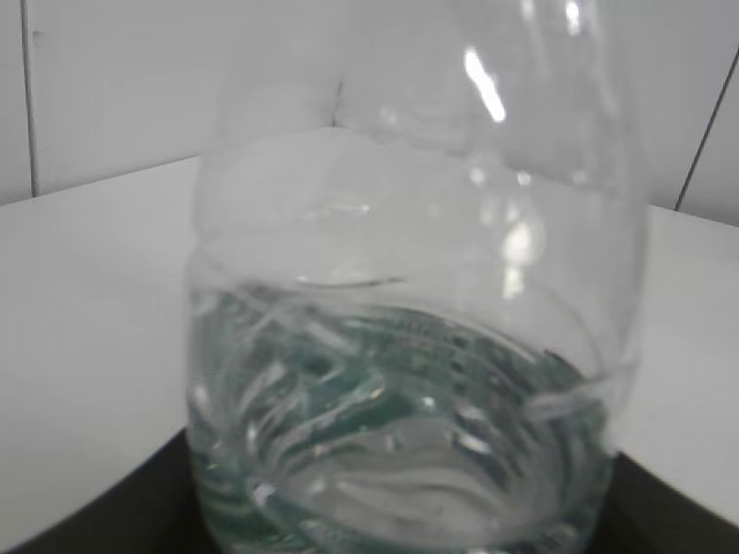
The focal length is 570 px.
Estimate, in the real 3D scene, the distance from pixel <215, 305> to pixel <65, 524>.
roughly 0.196m

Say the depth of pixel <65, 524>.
roughly 0.073m

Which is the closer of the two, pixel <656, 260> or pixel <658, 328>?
pixel <658, 328>

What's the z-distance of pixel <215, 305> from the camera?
roughly 0.266m

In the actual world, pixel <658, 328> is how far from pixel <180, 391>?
roughly 0.264m

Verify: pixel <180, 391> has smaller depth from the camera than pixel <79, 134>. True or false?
true

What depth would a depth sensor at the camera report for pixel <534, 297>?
roughly 0.336m

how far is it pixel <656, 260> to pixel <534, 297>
roughly 0.158m

